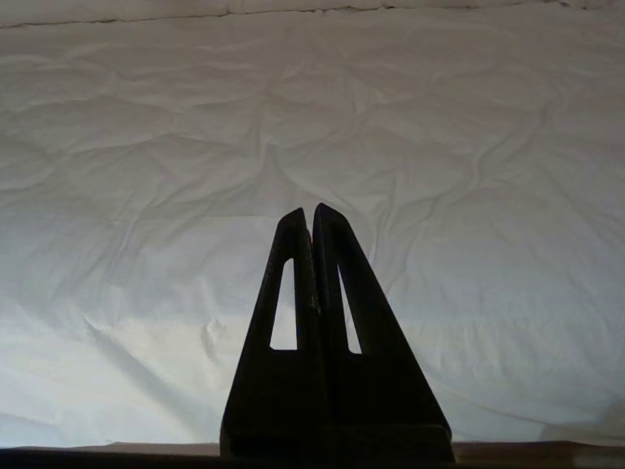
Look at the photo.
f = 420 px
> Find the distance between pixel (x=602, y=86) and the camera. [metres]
0.808 m
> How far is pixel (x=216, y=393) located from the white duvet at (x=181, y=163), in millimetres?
316 mm
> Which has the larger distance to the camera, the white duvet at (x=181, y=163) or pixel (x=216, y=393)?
the white duvet at (x=181, y=163)
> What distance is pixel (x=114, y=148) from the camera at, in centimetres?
61.6 cm
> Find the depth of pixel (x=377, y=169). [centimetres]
59.5 cm
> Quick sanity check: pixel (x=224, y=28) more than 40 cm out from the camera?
yes
